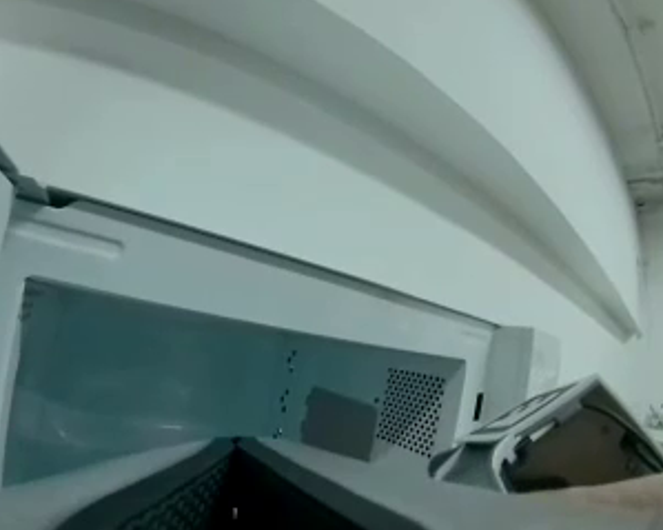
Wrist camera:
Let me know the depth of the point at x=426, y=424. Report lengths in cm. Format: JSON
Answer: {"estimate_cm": 25.9}
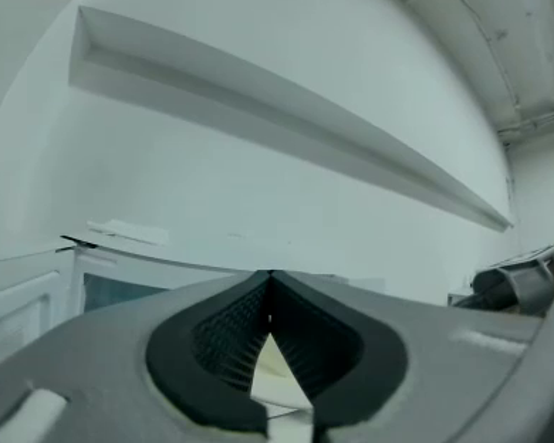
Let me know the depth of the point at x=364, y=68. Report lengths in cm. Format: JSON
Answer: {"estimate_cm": 67.1}
